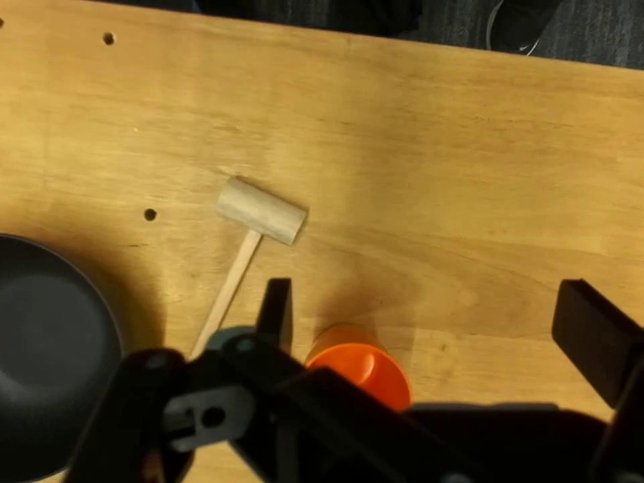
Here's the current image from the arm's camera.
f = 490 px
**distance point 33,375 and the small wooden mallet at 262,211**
22.0 cm.

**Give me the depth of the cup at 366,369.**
38.3 cm.

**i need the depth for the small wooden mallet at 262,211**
35.3 cm.

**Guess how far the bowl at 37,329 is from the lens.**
38.2 cm.

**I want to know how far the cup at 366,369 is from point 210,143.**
21.2 cm.

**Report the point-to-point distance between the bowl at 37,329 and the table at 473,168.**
35.6 cm.

